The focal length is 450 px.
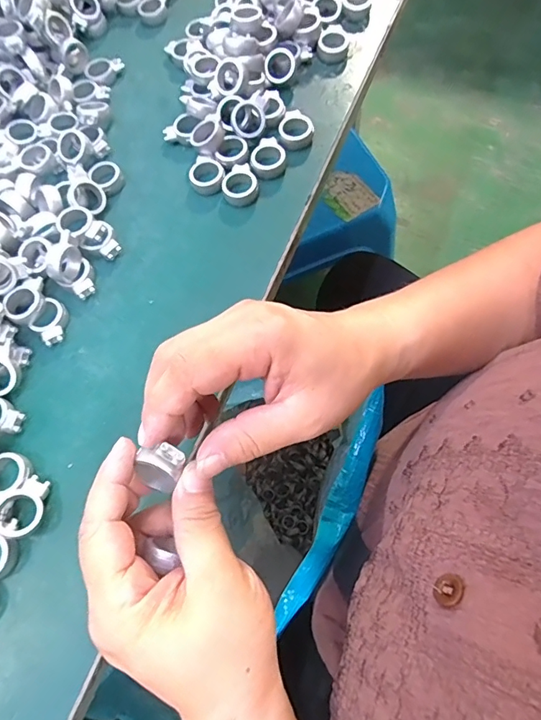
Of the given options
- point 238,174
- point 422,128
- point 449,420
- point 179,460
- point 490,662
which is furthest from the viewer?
point 422,128

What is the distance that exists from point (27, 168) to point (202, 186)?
134 millimetres

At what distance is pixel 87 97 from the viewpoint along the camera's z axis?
1.212ft

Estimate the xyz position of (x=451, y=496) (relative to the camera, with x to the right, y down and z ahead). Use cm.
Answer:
(8.0, 6.1, 19.9)

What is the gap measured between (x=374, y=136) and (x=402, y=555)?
1290 millimetres

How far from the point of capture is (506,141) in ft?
4.069

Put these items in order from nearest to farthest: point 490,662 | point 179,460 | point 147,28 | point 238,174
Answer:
point 490,662
point 179,460
point 238,174
point 147,28

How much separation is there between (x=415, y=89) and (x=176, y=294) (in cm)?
133.5

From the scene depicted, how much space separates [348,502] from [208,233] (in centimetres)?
22.8

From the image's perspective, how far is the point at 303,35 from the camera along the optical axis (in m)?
0.365

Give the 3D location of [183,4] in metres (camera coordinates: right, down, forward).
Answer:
(-0.082, -0.333, 0.418)

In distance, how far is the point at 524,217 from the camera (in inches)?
44.70

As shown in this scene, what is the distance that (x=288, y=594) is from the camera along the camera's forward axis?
0.335m

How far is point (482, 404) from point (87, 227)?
273 millimetres

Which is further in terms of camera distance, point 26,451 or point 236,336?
point 26,451

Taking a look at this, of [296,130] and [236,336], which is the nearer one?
[236,336]

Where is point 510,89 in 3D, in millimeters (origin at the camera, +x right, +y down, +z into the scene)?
(698, -790, 1306)

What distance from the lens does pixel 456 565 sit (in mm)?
180

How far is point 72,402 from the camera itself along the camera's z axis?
28.4cm

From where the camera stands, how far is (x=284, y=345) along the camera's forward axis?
0.190 m

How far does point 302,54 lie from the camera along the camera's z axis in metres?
0.369

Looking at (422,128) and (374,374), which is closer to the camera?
(374,374)

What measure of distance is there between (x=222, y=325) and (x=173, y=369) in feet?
0.094
